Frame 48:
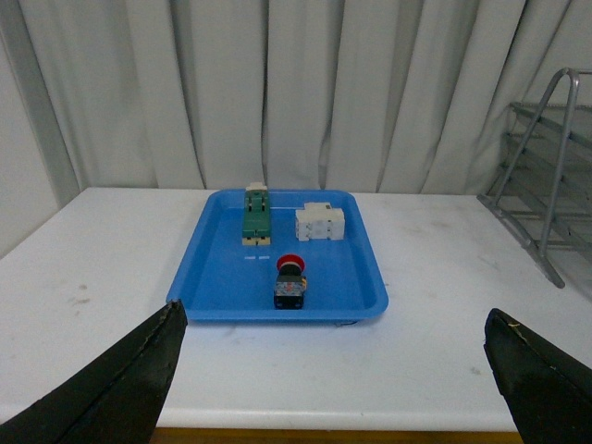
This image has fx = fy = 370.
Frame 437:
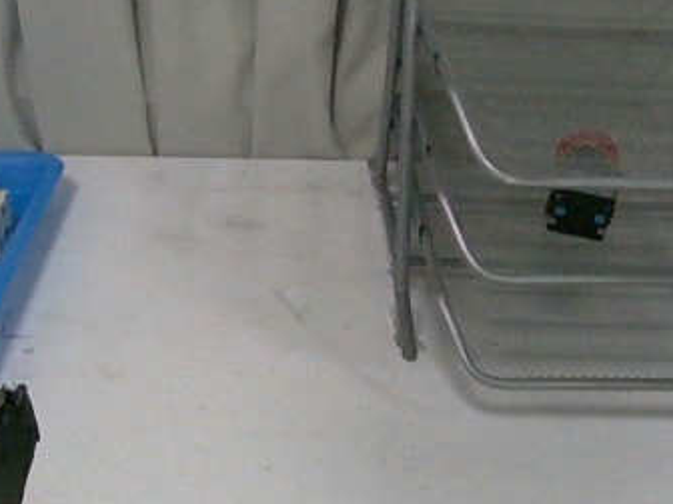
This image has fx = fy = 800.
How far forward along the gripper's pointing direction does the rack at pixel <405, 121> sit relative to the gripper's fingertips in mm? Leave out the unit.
393
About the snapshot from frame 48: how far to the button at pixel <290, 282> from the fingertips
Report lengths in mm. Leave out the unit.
349
